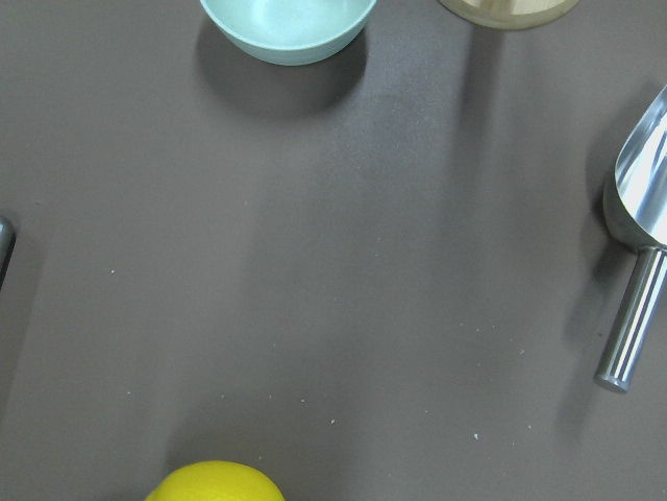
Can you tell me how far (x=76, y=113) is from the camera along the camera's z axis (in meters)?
0.374

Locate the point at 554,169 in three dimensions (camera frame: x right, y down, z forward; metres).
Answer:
(0.165, -0.059, 0.362)

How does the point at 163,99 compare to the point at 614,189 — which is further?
the point at 163,99

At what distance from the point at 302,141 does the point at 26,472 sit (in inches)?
11.81

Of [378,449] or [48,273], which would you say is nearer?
[378,449]

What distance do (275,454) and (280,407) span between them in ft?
0.100

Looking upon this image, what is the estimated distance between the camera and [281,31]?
0.381 meters

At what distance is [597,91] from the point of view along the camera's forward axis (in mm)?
374

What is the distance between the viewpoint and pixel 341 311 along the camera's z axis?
1.121 ft

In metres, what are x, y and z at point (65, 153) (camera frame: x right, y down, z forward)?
(-0.206, -0.072, 0.367)

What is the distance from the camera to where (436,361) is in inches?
13.19

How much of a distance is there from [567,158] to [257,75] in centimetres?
24.6

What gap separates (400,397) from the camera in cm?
33.1

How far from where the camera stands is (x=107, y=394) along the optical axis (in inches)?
13.10

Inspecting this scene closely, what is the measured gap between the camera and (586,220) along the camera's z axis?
13.93 inches

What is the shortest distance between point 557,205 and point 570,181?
0.072ft

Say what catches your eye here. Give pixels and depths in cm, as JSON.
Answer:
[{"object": "metal scoop", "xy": [637, 219], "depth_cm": 30.0}]

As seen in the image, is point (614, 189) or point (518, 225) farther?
point (518, 225)
